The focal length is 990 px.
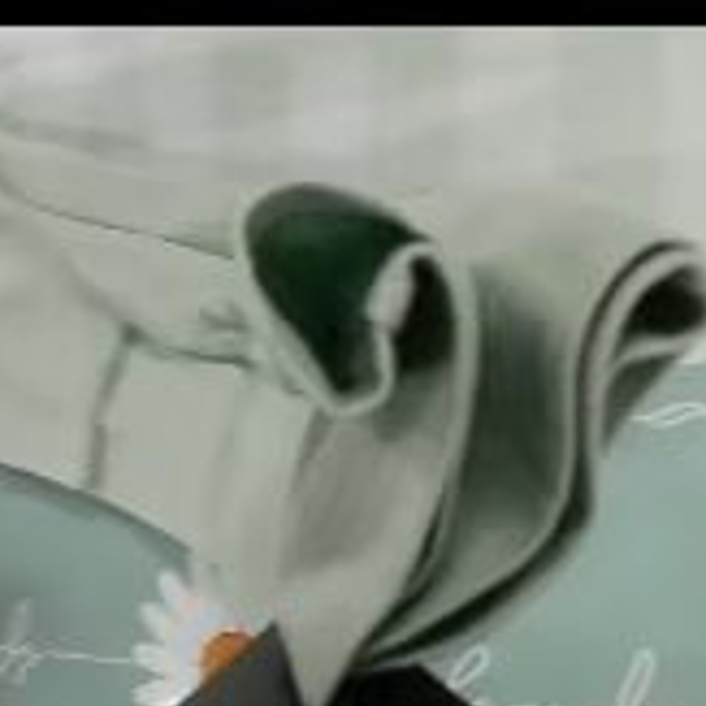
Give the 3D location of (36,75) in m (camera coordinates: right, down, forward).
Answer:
(-0.166, -0.145, 0.531)

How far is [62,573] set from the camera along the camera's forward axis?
485mm

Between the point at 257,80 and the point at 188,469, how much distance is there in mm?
183

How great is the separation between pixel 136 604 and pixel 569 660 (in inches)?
8.03

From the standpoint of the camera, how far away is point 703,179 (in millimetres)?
383

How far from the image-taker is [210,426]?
0.443 meters

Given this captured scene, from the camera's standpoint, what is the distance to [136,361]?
46.6 centimetres

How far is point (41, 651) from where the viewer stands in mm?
484

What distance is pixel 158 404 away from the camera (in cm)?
46.0

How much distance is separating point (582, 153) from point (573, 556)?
159 millimetres

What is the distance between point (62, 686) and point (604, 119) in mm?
359

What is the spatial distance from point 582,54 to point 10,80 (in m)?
0.303

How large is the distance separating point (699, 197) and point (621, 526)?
12.7cm

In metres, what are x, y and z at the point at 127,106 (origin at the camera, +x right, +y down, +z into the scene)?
(-0.112, -0.122, 0.503)

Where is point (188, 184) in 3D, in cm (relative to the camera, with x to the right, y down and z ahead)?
(-7.8, -8.0, 47.6)

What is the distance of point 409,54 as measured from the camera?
17.26 inches

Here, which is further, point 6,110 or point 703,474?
point 6,110

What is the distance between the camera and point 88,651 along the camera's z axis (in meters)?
0.472

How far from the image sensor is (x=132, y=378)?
18.38 inches
